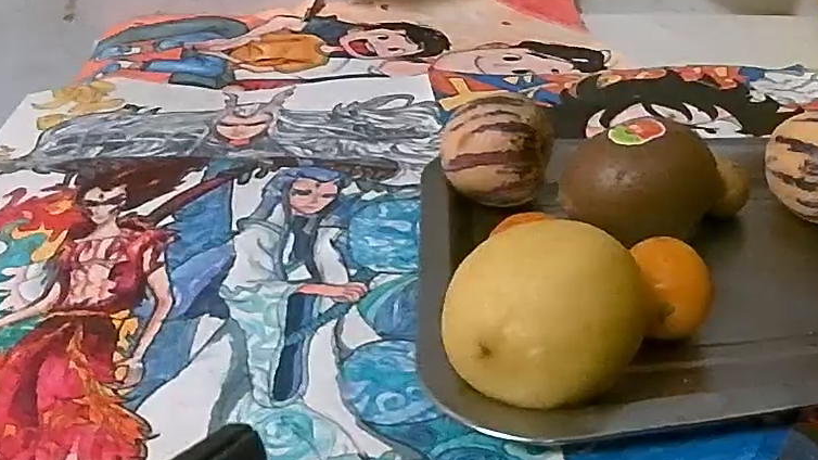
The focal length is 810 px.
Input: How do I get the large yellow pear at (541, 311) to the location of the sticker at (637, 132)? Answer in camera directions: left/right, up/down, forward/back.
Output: Right 3.9 cm, up 5.9 cm, forward 9.7 cm
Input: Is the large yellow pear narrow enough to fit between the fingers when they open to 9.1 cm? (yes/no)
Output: Yes
